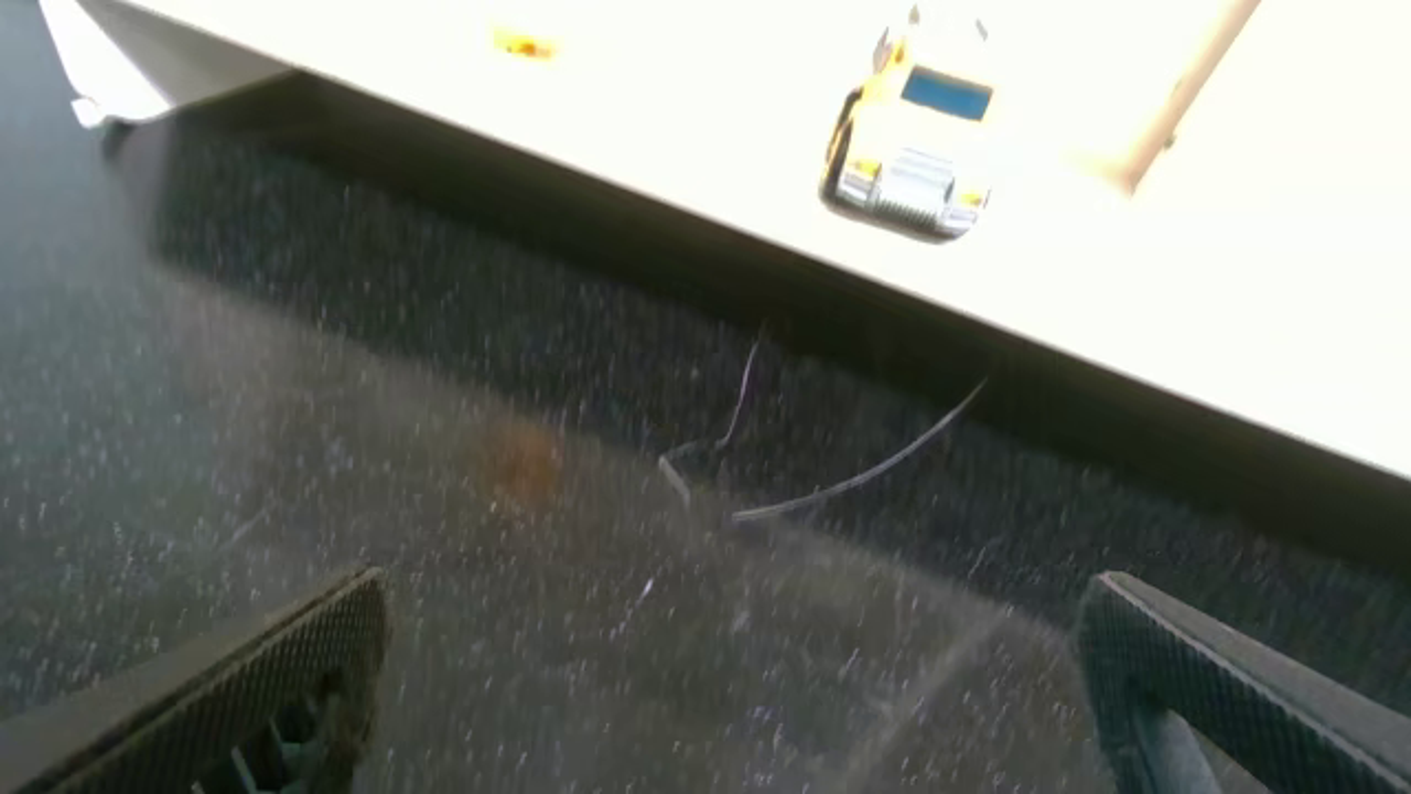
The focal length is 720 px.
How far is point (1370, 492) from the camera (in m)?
0.400
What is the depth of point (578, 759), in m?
0.208
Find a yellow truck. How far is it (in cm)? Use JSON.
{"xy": [909, 173], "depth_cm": 26.7}
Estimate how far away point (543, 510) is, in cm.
27.1
